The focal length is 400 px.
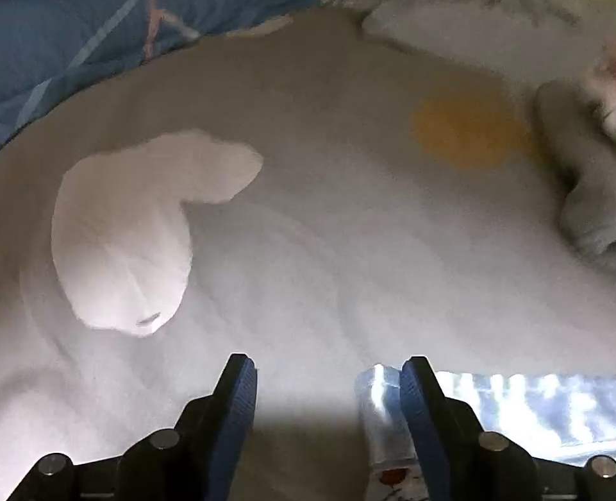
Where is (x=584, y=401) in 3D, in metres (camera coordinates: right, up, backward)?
(0.112, -0.061, -0.121)

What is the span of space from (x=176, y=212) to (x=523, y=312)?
0.163 m

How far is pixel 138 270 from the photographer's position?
5.80 inches

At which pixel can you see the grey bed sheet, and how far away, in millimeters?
(326, 253), 166 millimeters

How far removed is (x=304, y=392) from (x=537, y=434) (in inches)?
3.36

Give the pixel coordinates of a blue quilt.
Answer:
(38,72)

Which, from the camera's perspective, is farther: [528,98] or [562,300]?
[528,98]

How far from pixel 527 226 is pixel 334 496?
0.581 ft

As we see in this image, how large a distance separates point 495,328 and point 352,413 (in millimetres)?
73

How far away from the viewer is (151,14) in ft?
1.035

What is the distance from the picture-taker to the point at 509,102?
33.8 centimetres

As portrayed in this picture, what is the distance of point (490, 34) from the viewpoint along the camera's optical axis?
1.275ft

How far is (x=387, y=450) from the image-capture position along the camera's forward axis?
0.107m

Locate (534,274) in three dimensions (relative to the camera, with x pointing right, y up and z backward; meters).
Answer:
(0.113, -0.011, -0.173)

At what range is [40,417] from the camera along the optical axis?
99 mm

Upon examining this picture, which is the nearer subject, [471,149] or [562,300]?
[562,300]

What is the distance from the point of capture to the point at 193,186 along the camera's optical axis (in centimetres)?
18.8

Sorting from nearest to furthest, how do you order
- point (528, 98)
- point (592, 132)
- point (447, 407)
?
point (447, 407) → point (592, 132) → point (528, 98)

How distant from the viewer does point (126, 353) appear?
4.79 inches
